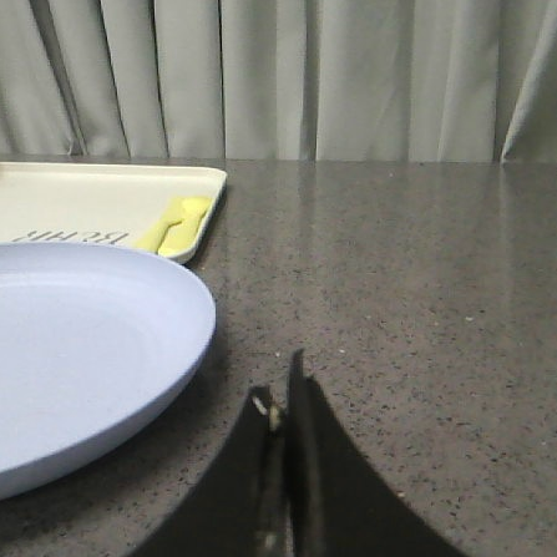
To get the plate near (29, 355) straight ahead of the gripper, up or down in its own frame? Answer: down
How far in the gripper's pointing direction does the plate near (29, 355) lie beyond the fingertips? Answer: approx. 18.7 centimetres
